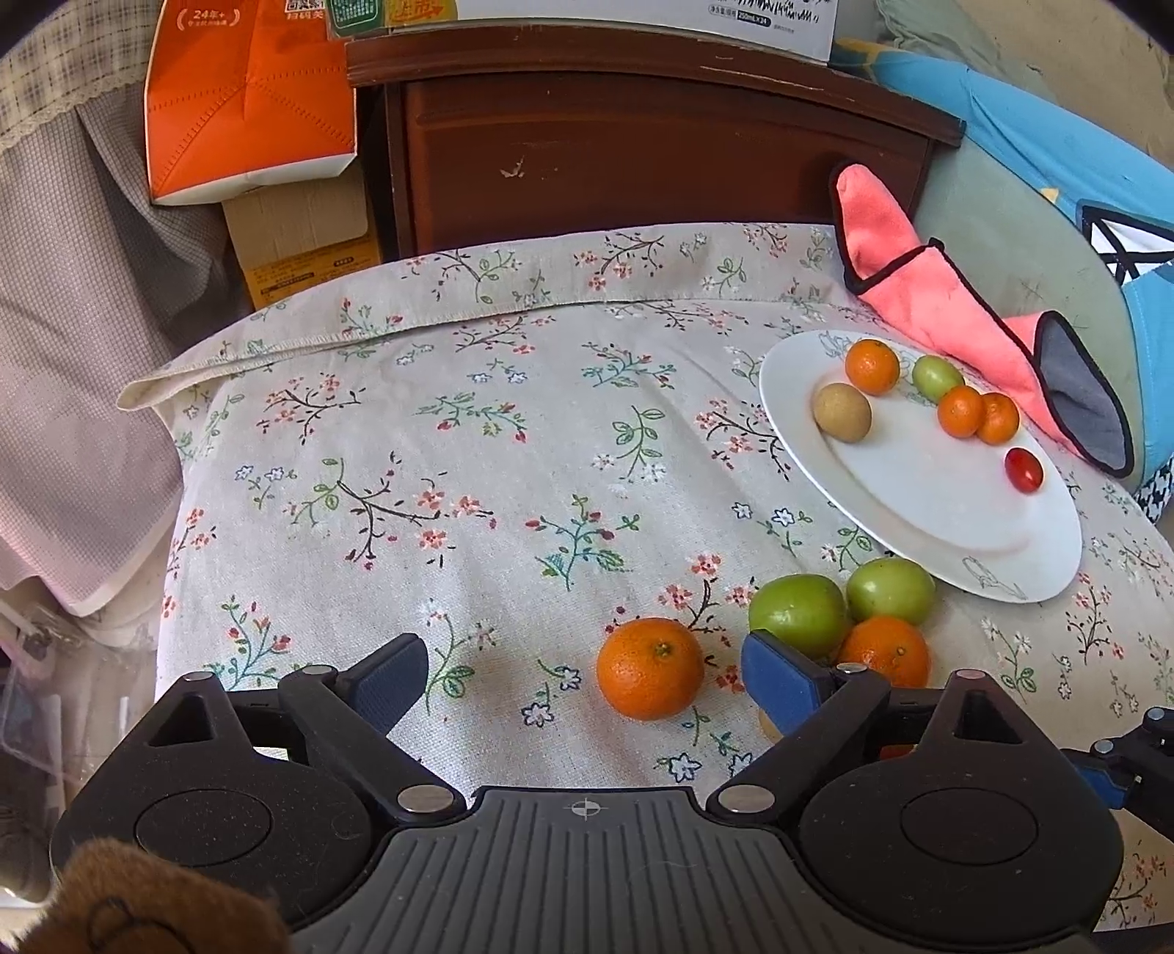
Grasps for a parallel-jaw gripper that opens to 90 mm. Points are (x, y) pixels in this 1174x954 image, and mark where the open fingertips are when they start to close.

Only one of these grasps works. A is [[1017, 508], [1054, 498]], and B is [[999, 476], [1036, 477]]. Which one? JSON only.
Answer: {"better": "B", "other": "slips"}

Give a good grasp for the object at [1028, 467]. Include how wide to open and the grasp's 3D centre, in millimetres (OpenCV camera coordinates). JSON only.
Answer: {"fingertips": [[978, 465], [1053, 487]], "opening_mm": 64, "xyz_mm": [243, -17, 240]}

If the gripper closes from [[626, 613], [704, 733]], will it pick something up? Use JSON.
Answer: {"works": true}

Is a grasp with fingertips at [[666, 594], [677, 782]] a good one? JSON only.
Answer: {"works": true}

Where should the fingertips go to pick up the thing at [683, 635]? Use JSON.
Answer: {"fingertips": [[564, 652], [725, 710]]}

